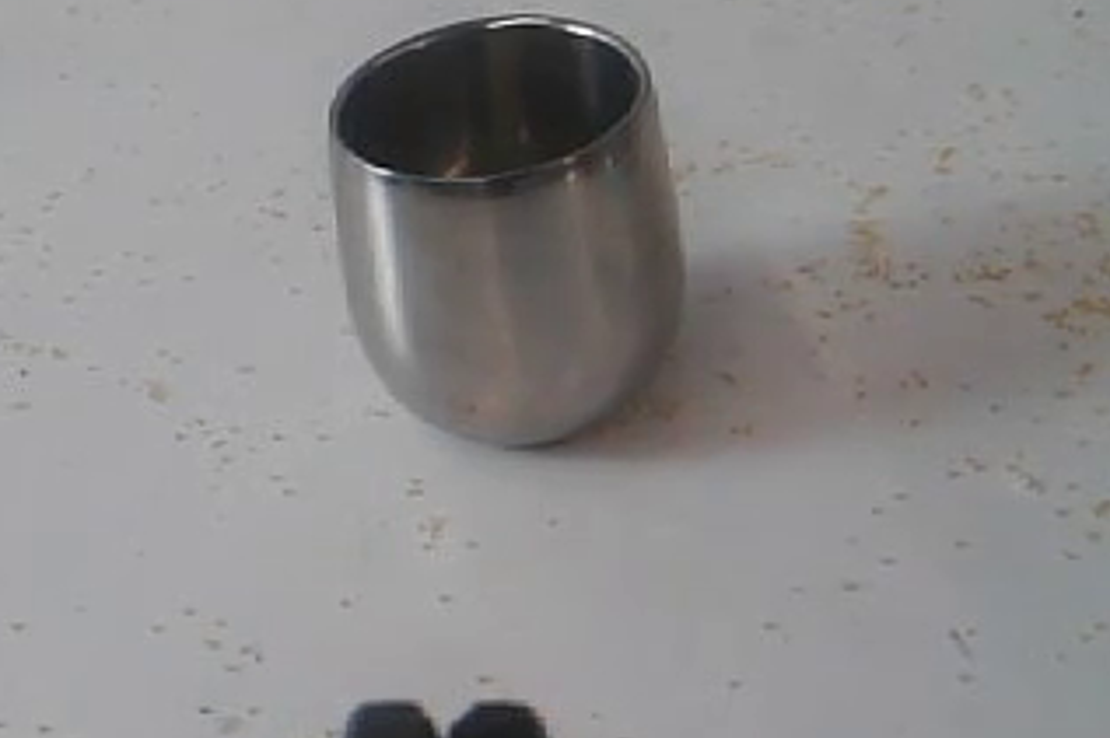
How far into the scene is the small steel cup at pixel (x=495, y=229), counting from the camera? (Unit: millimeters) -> Around 330 mm.
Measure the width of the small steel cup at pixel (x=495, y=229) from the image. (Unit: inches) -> Around 2.8 in.
